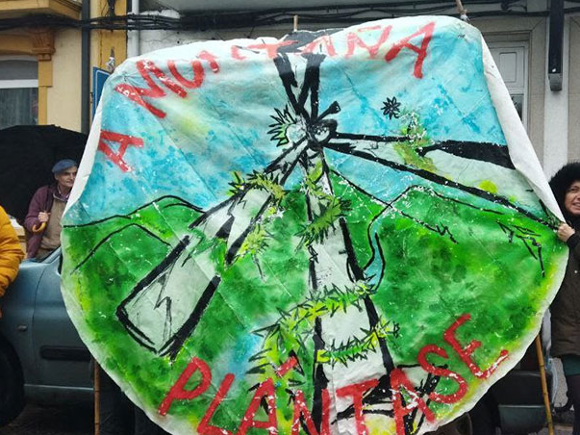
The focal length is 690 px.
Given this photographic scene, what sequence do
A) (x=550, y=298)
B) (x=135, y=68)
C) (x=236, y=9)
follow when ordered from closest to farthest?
(x=550, y=298) → (x=135, y=68) → (x=236, y=9)

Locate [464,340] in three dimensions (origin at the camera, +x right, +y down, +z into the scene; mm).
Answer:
(865, 612, 3350)

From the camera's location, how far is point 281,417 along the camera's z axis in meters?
3.45

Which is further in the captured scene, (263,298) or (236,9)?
(236,9)

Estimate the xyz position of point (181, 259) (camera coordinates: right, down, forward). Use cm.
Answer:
(-56, 22, 369)

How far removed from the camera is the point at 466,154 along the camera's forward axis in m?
3.44

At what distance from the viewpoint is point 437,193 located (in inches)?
136

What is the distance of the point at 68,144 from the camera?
646cm

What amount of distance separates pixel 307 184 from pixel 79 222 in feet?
4.02

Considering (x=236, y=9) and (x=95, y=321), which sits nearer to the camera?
(x=95, y=321)

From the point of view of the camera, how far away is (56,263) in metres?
5.20

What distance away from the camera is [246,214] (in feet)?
12.1

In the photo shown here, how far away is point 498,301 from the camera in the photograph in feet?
11.0

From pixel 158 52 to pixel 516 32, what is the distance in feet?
18.2

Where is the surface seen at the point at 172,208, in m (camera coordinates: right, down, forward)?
(-0.61, -0.05, 3.76)

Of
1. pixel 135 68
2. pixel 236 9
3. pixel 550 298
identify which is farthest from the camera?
pixel 236 9

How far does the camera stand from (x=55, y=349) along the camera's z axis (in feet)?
16.0

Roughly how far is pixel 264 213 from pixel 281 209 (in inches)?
3.7

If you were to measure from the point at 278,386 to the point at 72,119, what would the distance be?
7.66m

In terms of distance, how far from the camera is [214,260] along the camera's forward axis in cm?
366

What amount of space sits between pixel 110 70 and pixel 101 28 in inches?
27.6

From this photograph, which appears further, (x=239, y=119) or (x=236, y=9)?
(x=236, y=9)

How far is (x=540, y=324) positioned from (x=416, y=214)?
83 centimetres
